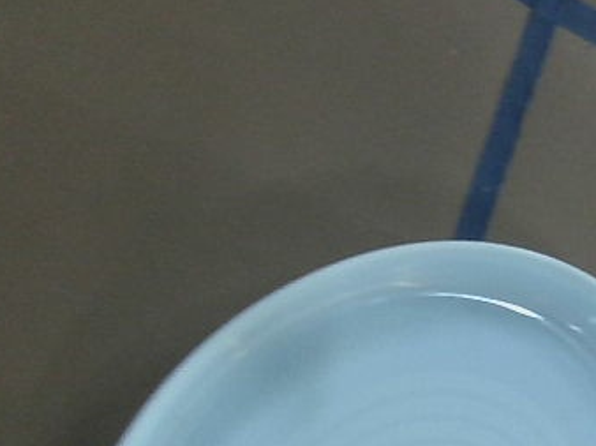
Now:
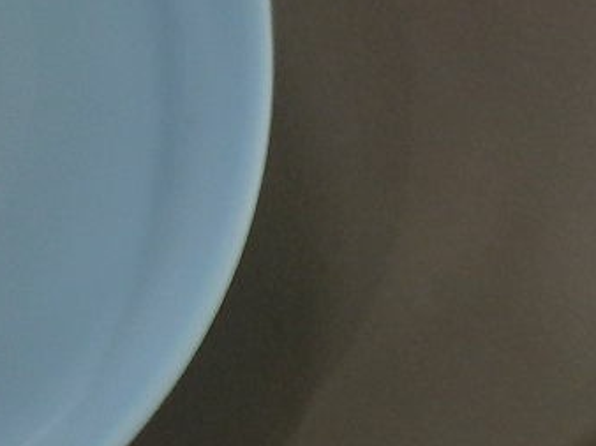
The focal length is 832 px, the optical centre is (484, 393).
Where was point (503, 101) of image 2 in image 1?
out of view
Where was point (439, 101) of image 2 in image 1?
out of view
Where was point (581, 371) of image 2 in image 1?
out of view
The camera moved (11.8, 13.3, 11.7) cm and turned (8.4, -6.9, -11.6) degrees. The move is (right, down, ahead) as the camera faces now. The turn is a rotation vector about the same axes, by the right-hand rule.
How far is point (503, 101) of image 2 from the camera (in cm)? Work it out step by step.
In image 1: out of view, so can't triangulate
Depth by eye ≈ 16.5 cm
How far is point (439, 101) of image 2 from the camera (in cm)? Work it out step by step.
In image 1: out of view, so can't triangulate
Depth by eye ≈ 16.1 cm
